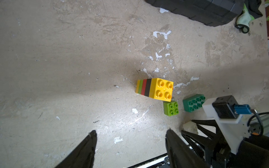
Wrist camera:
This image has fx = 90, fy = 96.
When you look at this picture and think about how far things are from the camera, which would you say is nearer, the point at (151, 38) or the partly built giraffe seen at (154, 90)?
A: the partly built giraffe seen at (154, 90)
B: the point at (151, 38)
A: the partly built giraffe seen at (154, 90)
Let me know the depth of the worn beige table seen at (73, 72).
A: 10 cm
B: 20 cm
C: 5 cm
B: 20 cm
What's the distance from my viewpoint to the point at (99, 137)?
A: 12 cm
B: 21 cm
B: 21 cm
What is the distance between the camera and the point at (141, 137)?
A: 42 cm
B: 24 cm
B: 24 cm
Estimate, in the real 3D scene, the distance from the partly built giraffe seen at (154, 90) to the worn beige table seen at (73, 72).
A: 17 cm
B: 11 cm
C: 44 cm
D: 27 cm
A: 17 cm
I need to know: is the point at (140, 20) over 20 cm from the camera?
A: No
B: Yes
B: Yes
Give me the depth of the point at (124, 105).
A: 11 cm
B: 50 cm
C: 109 cm
D: 23 cm
D: 23 cm
